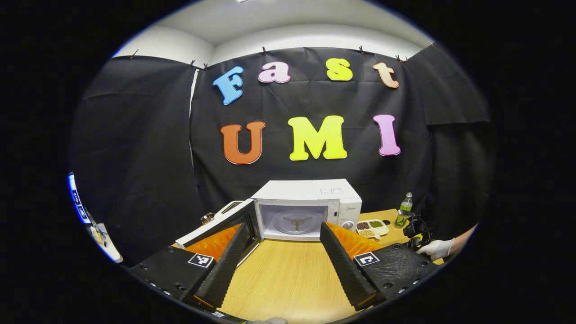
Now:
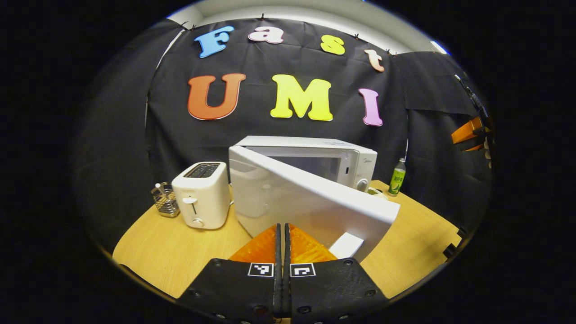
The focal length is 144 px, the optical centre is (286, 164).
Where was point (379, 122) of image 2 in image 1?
[396, 150]
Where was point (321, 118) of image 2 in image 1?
[336, 156]
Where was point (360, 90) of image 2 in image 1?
[374, 117]
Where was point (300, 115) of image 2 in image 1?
[316, 156]
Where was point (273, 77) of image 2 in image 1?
[289, 121]
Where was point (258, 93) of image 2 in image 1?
[277, 139]
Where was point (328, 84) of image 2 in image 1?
[341, 119]
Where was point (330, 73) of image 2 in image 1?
[342, 105]
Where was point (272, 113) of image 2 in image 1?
[291, 157]
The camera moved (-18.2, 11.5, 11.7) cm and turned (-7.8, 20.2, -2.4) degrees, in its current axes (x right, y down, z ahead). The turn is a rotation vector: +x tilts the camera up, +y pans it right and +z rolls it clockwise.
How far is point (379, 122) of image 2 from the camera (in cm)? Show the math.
Match in image 1: (396, 150)
Lens distortion: too large to triangulate
Depth ≈ 76.7 cm
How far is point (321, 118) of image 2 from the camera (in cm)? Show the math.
Match in image 1: (336, 156)
Lens distortion: too large to triangulate
Depth ≈ 73.3 cm
